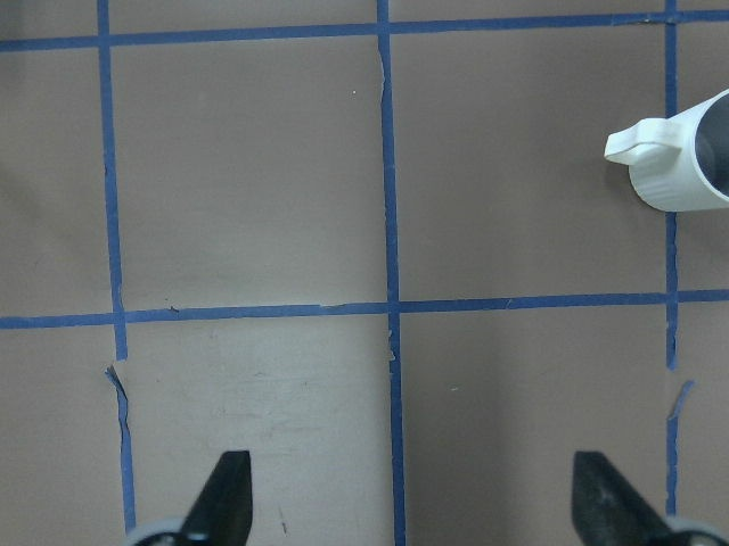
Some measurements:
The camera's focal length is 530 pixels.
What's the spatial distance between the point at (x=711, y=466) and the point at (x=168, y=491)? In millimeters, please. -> Straight line: 484 millimeters.
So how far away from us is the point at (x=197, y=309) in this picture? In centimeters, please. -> Maybe 46.5 centimeters.
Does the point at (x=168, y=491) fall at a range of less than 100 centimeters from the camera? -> yes
